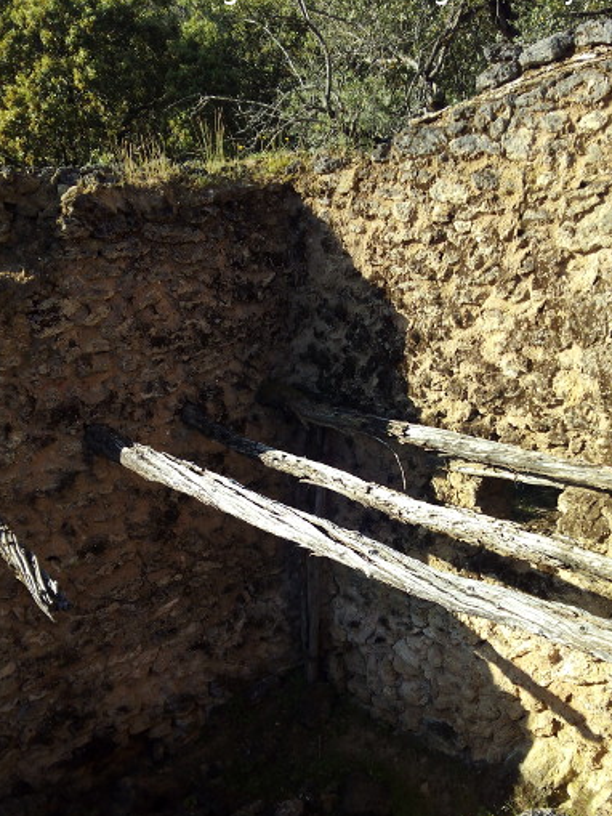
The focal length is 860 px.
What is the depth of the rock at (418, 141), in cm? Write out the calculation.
Edges: (391, 146), (446, 139)
Physical span ≈ 35.1 cm
Apparent span = √((446 - 391)² + (146 - 139)²) = 55 px
Depth = focal length × physical span / apparent span = 860 × 35.1 / 55 = 548.8 cm
